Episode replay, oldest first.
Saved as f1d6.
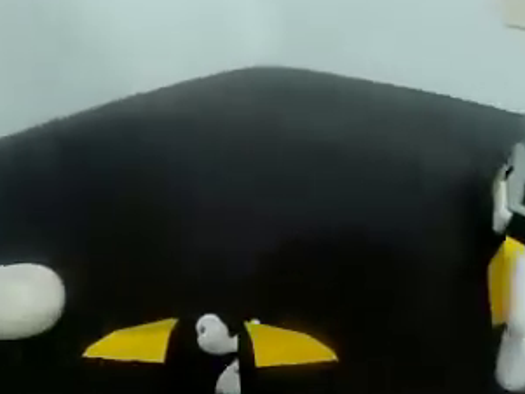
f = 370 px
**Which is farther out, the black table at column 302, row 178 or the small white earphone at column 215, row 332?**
the black table

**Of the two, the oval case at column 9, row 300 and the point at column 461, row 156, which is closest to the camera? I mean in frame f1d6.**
the oval case at column 9, row 300

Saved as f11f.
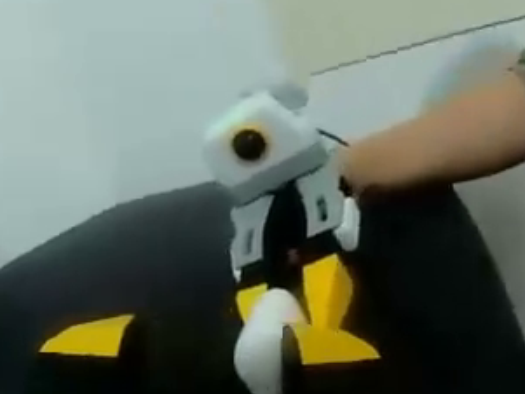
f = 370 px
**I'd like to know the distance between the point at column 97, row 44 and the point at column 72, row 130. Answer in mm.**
208 mm

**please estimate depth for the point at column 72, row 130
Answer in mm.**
744 mm

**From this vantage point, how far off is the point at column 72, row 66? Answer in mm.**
749 mm

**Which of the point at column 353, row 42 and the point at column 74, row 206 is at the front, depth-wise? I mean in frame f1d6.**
the point at column 74, row 206

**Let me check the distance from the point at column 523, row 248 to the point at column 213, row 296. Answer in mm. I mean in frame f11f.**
702 mm

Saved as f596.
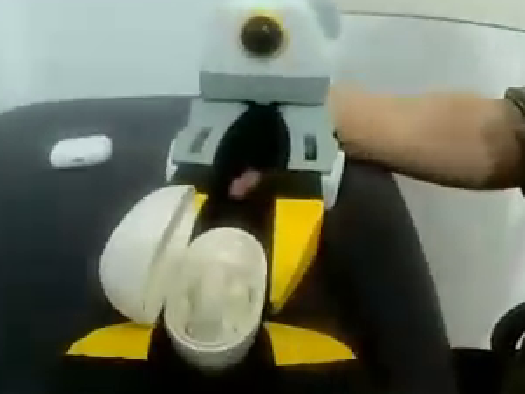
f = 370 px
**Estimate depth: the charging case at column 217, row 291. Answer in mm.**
106 mm

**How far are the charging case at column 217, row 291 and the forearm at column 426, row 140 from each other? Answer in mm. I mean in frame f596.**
234 mm

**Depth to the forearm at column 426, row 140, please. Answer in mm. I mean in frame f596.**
275 mm

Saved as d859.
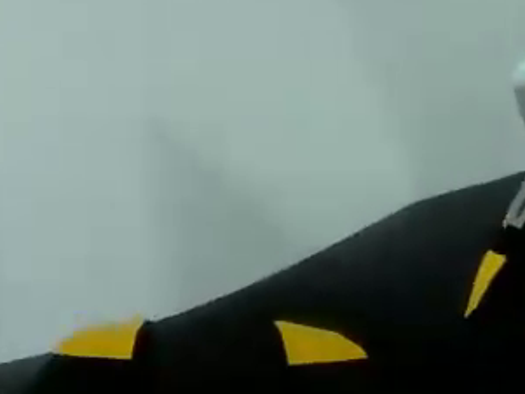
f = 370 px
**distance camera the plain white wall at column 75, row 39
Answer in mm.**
542 mm

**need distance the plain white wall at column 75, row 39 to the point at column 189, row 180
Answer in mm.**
324 mm

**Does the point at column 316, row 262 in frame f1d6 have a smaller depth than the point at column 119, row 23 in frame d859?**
yes

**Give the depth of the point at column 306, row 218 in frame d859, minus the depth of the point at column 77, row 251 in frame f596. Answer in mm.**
537 mm

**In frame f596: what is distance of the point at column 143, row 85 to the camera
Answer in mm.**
665 mm

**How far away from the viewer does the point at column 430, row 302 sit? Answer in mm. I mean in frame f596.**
147 mm

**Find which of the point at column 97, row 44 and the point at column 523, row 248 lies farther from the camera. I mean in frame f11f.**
the point at column 97, row 44

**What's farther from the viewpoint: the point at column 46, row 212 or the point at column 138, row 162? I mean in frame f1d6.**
the point at column 138, row 162

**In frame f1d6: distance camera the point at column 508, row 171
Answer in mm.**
217 mm

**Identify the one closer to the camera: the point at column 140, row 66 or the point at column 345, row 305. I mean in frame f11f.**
the point at column 345, row 305

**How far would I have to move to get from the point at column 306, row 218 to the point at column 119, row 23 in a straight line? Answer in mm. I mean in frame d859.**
513 mm

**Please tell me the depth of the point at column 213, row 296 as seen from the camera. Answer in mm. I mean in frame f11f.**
273 mm

